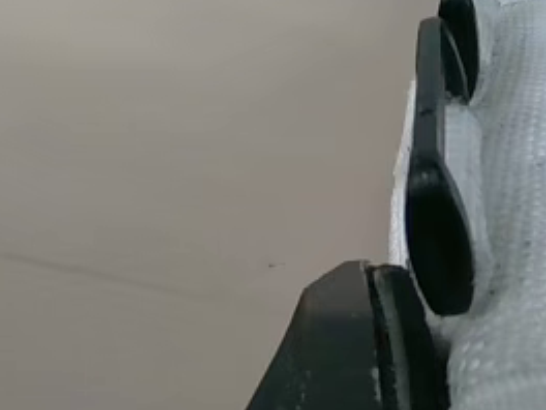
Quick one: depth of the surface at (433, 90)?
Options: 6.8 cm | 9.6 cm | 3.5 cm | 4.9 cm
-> 9.6 cm
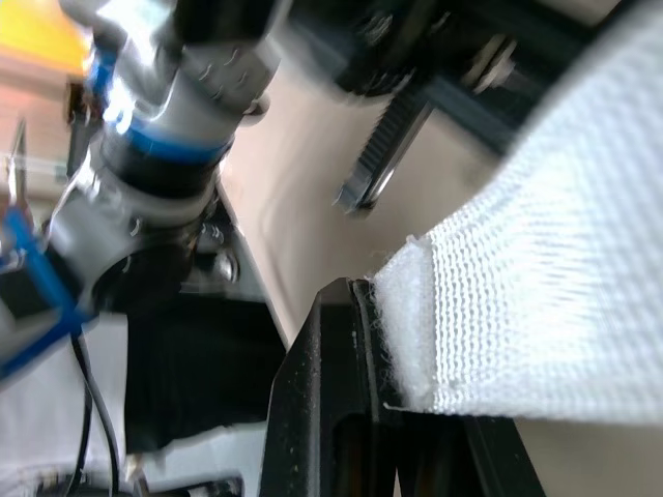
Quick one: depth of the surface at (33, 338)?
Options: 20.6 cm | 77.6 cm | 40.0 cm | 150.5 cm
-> 20.6 cm
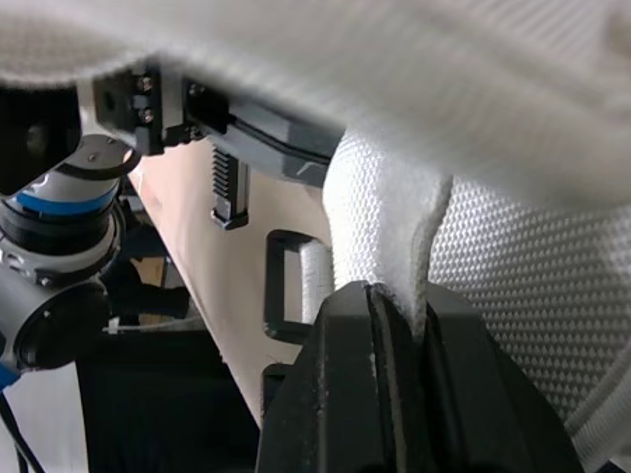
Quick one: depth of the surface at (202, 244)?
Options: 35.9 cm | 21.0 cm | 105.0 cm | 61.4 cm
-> 35.9 cm
